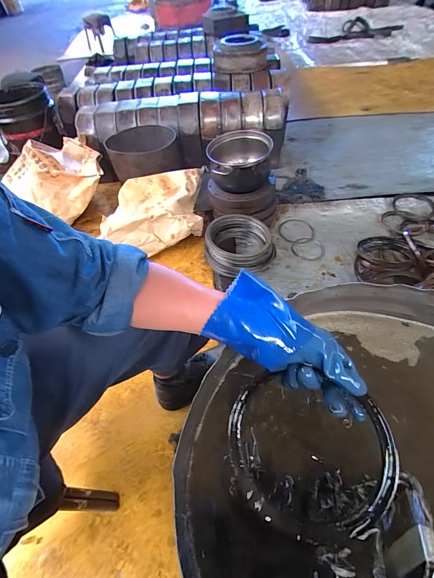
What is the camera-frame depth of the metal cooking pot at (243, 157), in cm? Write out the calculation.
Edge pixels: (205, 153), (271, 153)
Real size parallel to the image plane ≈ 24.1 cm
Apparent size = 271 − 205 = 66 px
Focal length ≈ 290 px
Depth = focal length × real size / apparent size = 290 × 24.1 / 66 = 105.9 cm
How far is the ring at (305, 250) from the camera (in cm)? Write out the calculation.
Edge pixels: (290, 249), (324, 249)
Real size parallel to the image plane ≈ 12.5 cm
Apparent size = 324 − 290 = 34 px
Depth = focal length × real size / apparent size = 290 × 12.5 / 34 = 106.6 cm
